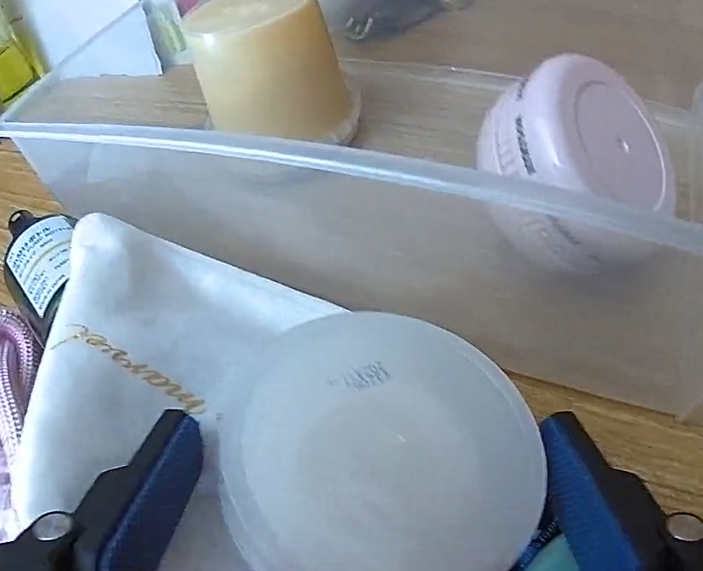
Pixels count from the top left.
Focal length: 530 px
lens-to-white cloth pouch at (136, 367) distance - 0.119 metres
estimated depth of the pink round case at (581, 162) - 0.118 metres
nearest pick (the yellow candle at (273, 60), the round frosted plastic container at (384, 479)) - the round frosted plastic container
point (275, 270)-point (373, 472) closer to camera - point (373, 472)
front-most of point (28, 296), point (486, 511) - point (486, 511)
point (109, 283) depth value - 0.127 metres
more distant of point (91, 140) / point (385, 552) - point (91, 140)
